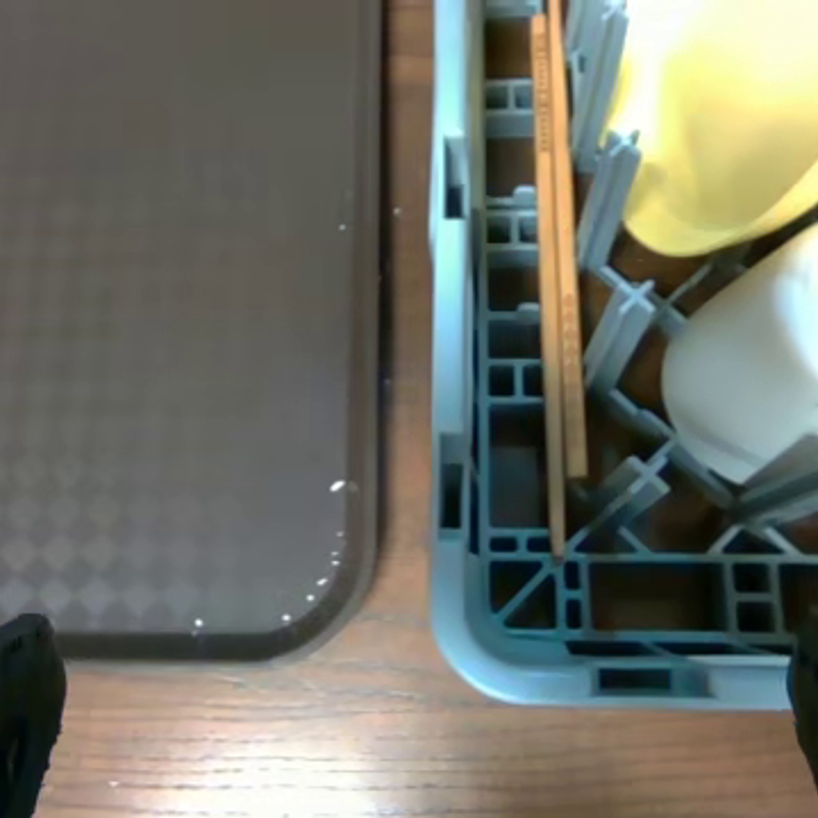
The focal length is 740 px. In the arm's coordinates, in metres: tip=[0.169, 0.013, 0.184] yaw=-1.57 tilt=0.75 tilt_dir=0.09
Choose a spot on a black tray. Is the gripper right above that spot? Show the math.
Black tray: at (37, 412)
Going straight down, the gripper lands at: (454, 658)
Error right in the image ~ -0.178 m
Error up in the image ~ 0.098 m
Image right, in the arm's axes = (cos(yaw), sin(yaw)) = (cos(-1.57), sin(-1.57)) = (0.001, -1.000)
Image up, in the arm's axes = (-sin(yaw), cos(yaw)) = (1.000, 0.001)
Move = error right * image right + error up * image up = -0.178 * (0.001, -1.000) + 0.098 * (1.000, 0.001) = (0.098, 0.178) m
Target = tip + move = (0.169, 0.013) + (0.098, 0.178) = (0.267, 0.191) m
Distance to move = sqrt(0.098**2 + 0.178**2) = 0.203 m
Lined up (within 0.02 m)? 0.203 >= 0.02, so no
